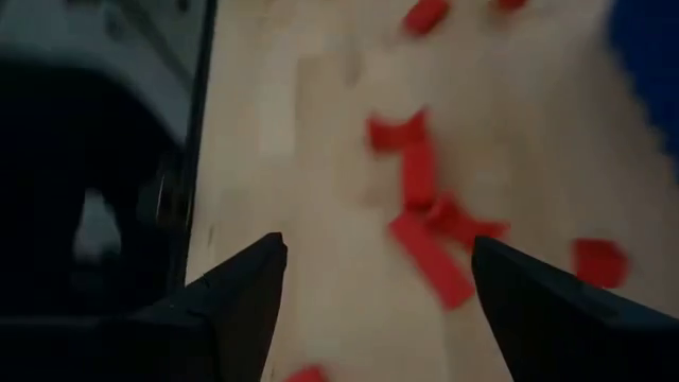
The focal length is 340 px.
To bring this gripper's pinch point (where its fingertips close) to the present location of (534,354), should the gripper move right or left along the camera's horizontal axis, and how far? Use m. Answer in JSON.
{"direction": "right", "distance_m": 0.032}

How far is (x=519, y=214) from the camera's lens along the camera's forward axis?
0.313m

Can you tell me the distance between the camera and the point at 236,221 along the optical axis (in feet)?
1.195

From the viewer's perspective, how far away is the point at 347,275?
32.2 centimetres

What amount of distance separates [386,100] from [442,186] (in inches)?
4.69

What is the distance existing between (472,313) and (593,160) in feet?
0.601

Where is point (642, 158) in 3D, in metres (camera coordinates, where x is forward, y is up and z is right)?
(0.311, 0.030, 0.274)

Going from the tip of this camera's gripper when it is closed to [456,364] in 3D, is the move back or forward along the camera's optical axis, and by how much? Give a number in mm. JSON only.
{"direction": "forward", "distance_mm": 169}

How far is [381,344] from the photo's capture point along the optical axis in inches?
11.58

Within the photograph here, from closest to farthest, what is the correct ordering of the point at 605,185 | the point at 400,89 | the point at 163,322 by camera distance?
the point at 163,322 → the point at 605,185 → the point at 400,89

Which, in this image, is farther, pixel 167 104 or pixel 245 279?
pixel 167 104

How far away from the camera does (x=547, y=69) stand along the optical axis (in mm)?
363

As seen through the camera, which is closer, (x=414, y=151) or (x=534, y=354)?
(x=534, y=354)

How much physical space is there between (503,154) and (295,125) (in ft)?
0.732

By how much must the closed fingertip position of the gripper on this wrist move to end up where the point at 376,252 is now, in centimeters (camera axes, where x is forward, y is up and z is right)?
(21.6, -3.8, 2.2)

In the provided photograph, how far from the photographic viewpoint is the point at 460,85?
375mm

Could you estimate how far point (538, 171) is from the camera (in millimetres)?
324

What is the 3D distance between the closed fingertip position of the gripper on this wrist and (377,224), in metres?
0.227

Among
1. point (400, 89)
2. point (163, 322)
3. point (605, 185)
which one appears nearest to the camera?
point (163, 322)

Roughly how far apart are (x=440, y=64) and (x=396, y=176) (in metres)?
0.148

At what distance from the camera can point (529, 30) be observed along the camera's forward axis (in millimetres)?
386

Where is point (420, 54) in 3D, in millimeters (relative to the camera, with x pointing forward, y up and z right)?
(401, 160, 92)

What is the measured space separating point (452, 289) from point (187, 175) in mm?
302

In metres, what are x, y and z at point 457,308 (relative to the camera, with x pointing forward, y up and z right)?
(0.293, -0.099, 0.099)

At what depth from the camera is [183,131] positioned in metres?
0.418

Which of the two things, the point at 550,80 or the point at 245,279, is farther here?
the point at 550,80

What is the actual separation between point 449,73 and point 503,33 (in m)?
0.082
